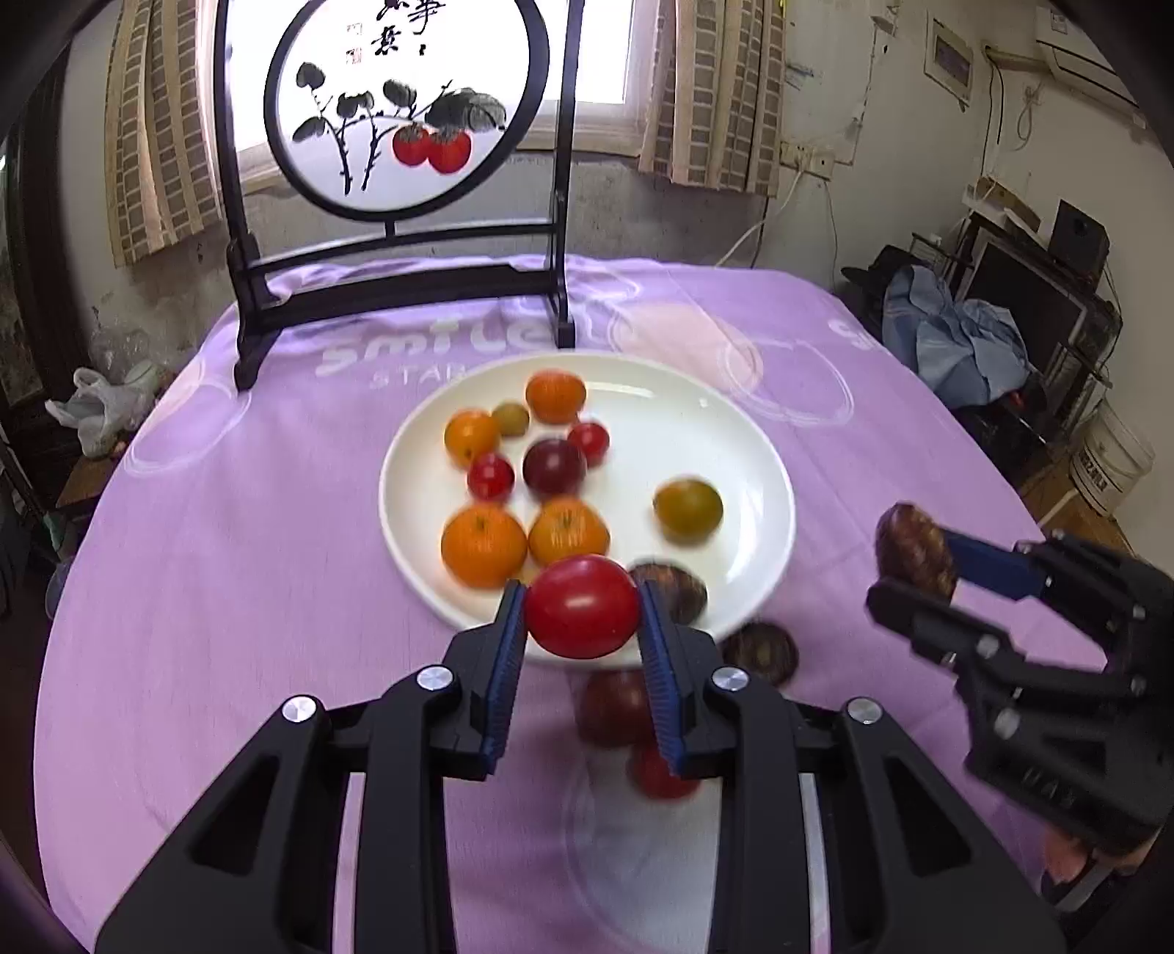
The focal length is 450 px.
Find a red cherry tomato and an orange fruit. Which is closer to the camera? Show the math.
Red cherry tomato: pixel (580, 604), depth ≈ 10.8 cm
Orange fruit: pixel (483, 541), depth ≈ 21.5 cm
Compare the depths: 10.8 < 21.5
Closer: red cherry tomato
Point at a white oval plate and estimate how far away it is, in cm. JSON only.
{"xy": [670, 425], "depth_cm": 33.9}
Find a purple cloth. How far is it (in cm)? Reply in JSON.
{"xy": [234, 577], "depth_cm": 22.0}
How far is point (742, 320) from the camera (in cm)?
47.7
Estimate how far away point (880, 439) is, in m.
0.359
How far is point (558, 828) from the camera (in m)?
0.159
